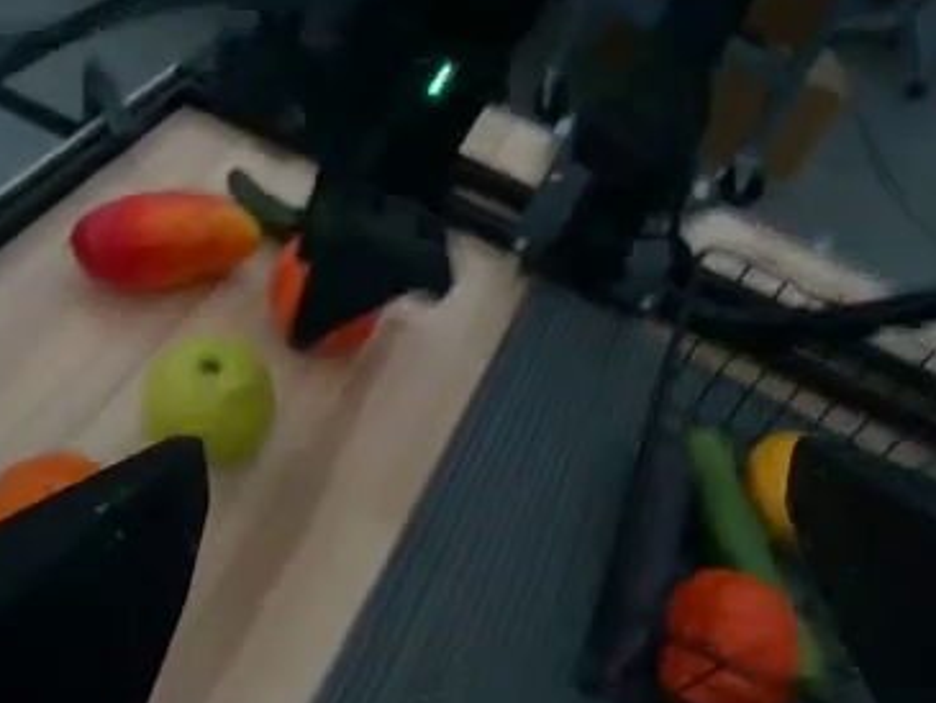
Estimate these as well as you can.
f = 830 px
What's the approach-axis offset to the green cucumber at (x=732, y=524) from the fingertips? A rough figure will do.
13 inches

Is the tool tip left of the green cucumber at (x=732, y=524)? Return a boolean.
True

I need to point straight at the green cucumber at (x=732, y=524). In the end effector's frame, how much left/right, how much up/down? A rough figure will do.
Right: 7 inches, down: 9 inches

